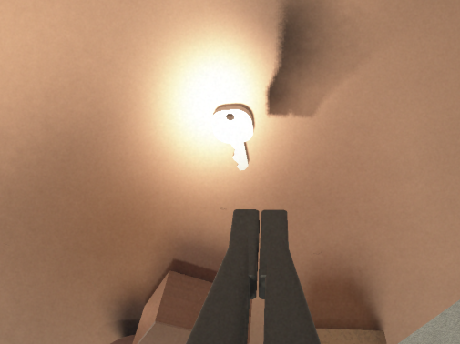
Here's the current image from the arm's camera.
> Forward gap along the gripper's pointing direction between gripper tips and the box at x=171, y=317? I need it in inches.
Approx. 0.9 in.
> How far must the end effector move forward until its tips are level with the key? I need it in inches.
Approx. 1.7 in.
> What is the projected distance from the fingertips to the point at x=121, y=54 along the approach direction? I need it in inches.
Approx. 1.7 in.
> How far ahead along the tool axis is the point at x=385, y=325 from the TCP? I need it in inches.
Approx. 2.2 in.
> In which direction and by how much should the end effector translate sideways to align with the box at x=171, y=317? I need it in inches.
2.5 in left.
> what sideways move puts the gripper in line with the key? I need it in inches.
0.5 in left.
